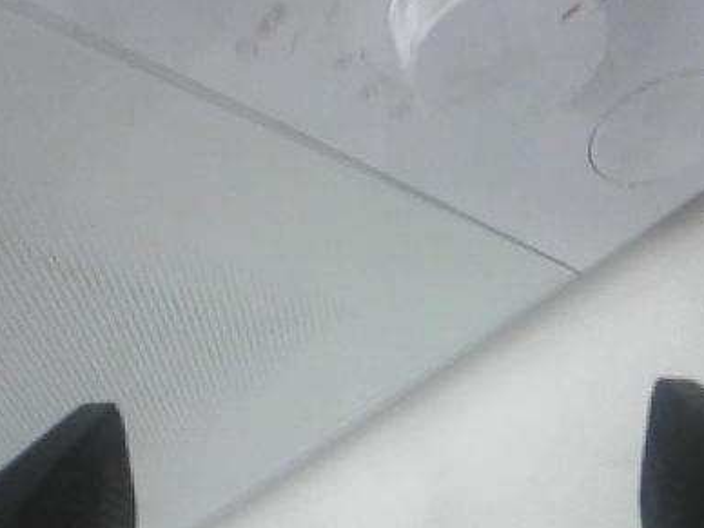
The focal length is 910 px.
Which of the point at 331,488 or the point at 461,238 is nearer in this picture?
the point at 461,238

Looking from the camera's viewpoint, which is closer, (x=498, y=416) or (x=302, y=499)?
(x=498, y=416)

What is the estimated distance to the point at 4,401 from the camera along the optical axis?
232 mm

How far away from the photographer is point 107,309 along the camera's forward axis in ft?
0.704

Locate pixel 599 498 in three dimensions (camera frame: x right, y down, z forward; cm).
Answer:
(6.3, 6.0, 23.5)

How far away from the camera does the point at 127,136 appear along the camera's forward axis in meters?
0.175

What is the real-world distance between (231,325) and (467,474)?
90 mm

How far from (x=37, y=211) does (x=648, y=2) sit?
12.8cm

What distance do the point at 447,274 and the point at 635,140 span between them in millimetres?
56

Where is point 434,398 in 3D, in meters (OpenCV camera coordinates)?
(0.026, 0.042, 0.288)

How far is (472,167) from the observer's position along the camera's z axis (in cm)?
19.5

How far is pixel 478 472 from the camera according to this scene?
0.268 m

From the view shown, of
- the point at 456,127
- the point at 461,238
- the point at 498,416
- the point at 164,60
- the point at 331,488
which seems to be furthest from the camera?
the point at 331,488

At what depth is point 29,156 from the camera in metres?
0.176

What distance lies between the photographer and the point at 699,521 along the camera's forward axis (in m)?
0.100

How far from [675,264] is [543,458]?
2.53 inches

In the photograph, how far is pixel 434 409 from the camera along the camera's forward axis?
28.9cm

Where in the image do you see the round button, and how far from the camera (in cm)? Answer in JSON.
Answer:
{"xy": [670, 127], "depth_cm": 19.5}
